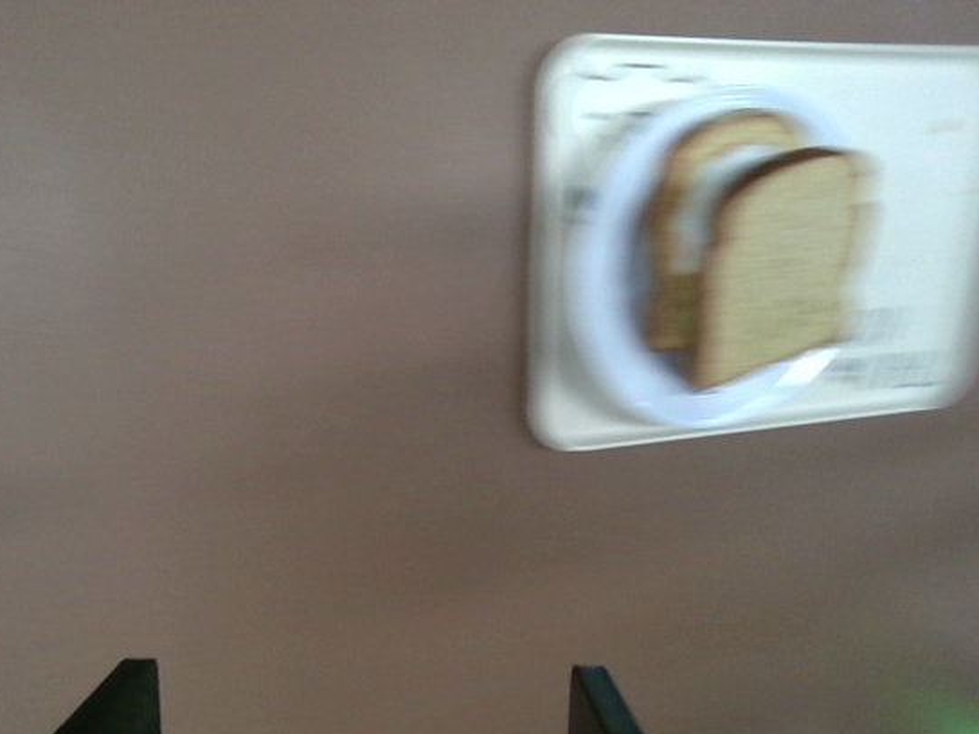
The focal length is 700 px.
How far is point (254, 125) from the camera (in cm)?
39.4
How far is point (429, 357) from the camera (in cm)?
45.9
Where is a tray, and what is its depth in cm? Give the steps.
Location: (909, 107)
Edges: (753, 42), (753, 430)
Apparent size = 430 - 42 = 388 px
Physical size ≈ 27.1 cm
Depth = focal length * physical size / apparent size = 700 * 27.1 / 388 = 48.9 cm
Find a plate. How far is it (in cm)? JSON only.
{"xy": [605, 288], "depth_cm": 47.7}
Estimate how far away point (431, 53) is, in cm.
40.7
